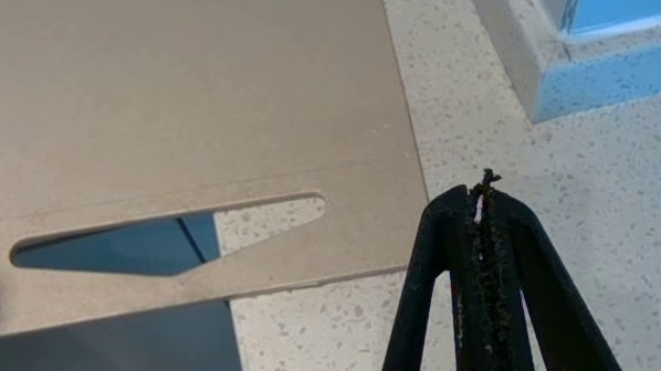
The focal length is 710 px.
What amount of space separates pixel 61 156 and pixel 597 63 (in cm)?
28.5

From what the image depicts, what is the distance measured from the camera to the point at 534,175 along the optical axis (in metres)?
0.37

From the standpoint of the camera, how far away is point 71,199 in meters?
0.39

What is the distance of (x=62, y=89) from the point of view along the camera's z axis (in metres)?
0.42

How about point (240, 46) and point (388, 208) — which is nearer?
point (388, 208)

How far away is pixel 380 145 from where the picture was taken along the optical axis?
386 mm

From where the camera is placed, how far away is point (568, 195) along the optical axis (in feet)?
1.19

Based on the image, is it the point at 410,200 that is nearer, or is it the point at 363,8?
the point at 410,200

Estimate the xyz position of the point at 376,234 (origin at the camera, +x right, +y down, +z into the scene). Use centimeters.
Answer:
(2.3, 2.5, 36.0)

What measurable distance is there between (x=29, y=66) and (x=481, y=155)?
0.26m

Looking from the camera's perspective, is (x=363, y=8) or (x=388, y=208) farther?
(x=363, y=8)

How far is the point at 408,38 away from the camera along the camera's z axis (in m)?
0.42

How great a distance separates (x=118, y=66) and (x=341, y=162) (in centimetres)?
14.4

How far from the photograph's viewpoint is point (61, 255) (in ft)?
1.25

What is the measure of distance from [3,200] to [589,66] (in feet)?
1.01

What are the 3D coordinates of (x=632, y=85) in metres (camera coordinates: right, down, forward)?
(0.163, -0.054, 0.374)

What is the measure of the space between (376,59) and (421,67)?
0.087ft

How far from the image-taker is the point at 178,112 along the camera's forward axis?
1.340ft

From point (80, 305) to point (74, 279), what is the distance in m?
0.02

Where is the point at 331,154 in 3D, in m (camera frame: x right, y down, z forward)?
(0.001, -0.017, 0.386)

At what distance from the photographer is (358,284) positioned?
35.0 centimetres
